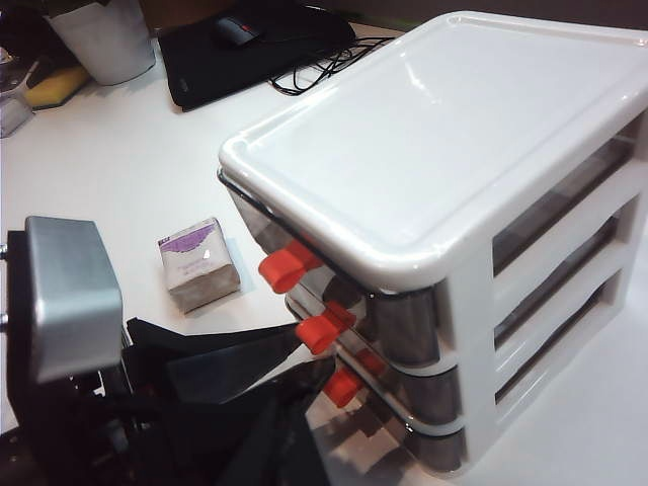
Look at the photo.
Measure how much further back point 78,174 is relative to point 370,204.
44.1cm.
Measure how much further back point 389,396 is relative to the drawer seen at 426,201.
6.8cm.
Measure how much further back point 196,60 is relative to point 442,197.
58.2cm.
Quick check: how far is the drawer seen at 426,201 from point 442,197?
0.5cm.
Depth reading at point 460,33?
24.3cm.
